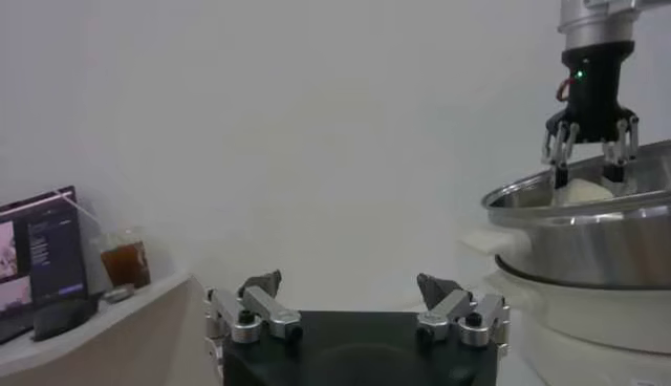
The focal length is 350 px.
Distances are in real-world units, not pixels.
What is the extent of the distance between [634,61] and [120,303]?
3.455 ft

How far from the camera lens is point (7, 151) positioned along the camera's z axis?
2.563 feet

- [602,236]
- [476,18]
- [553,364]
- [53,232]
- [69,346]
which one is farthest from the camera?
[53,232]

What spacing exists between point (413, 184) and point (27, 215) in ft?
2.776

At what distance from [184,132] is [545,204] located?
2.271 ft

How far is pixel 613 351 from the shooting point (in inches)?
11.63

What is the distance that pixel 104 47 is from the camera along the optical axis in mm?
754

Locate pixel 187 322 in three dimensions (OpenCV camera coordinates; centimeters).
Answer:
(-32.9, 27.4, 76.2)

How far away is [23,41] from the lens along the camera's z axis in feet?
2.517

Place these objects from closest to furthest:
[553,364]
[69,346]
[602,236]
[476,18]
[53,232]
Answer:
[602,236]
[553,364]
[69,346]
[476,18]
[53,232]

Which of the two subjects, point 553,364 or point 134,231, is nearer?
point 553,364

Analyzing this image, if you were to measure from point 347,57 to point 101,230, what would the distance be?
2.179 feet

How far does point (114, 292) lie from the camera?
628 mm

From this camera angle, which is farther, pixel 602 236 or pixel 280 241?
pixel 280 241

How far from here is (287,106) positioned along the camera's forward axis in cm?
72.4

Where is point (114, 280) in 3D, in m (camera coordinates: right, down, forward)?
(-0.452, 0.167, 0.702)

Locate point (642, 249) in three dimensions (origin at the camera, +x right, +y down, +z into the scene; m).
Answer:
(0.237, 0.039, 0.265)

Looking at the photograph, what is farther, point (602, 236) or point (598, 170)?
point (598, 170)

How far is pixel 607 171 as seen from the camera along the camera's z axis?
45.0cm

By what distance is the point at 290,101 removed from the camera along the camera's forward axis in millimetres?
723

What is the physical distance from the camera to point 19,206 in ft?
2.513

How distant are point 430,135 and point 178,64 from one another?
55.6 cm

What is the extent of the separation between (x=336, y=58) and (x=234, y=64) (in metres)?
0.217
